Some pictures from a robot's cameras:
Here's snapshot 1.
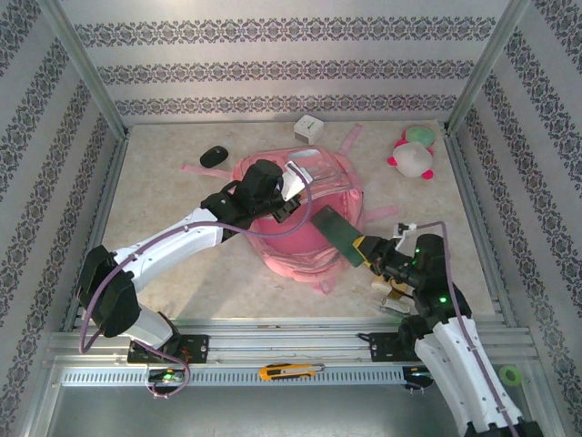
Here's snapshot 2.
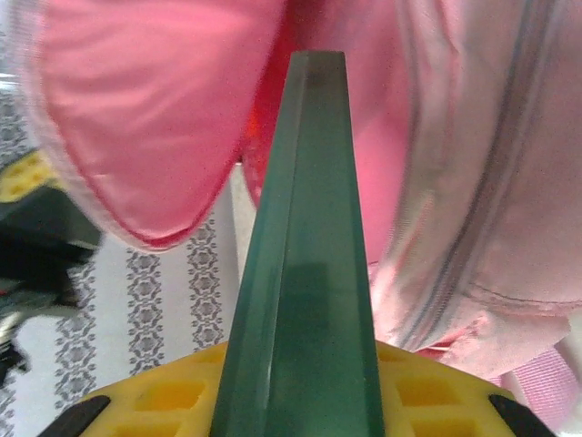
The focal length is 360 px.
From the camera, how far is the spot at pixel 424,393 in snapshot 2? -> I'd say 70 mm.
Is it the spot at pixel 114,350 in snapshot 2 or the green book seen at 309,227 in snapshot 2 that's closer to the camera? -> The green book seen at 309,227 in snapshot 2, it seems.
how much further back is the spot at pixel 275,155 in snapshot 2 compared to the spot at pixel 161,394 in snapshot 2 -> Estimated 34 mm.
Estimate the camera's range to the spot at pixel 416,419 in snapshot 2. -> The depth is 58 mm.
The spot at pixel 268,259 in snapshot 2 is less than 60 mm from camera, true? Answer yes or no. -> No
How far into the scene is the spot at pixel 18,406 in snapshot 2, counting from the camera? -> It's about 669 mm away.
